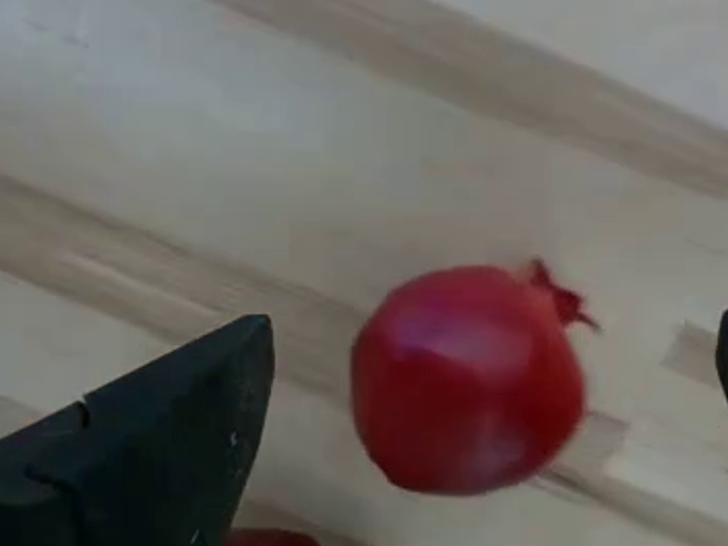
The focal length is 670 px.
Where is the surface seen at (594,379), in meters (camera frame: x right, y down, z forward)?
(0.056, 0.026, 0.158)

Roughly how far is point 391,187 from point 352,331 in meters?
0.037

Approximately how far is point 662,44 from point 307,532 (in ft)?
0.486

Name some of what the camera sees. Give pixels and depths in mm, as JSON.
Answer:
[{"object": "round red pomegranate-looking toy fruit", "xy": [468, 379], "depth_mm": 119}]

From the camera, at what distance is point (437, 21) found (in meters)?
0.144

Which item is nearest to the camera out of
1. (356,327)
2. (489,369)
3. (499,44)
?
(489,369)

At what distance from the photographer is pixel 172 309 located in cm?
17.2

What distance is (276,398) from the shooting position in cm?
17.4

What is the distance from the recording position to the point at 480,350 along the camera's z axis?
120 millimetres

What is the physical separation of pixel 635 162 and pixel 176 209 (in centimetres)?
10.7

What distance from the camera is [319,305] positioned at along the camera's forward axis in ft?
0.542

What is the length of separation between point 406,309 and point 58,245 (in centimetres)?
9.5

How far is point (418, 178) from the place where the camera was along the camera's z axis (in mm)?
153

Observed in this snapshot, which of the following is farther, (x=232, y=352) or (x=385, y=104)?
(x=385, y=104)

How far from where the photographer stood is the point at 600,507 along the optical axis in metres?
0.166

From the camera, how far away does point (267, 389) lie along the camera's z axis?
10.9cm

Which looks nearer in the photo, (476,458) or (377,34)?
(476,458)

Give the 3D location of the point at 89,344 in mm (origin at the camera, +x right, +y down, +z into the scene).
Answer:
(-68, 18, 179)
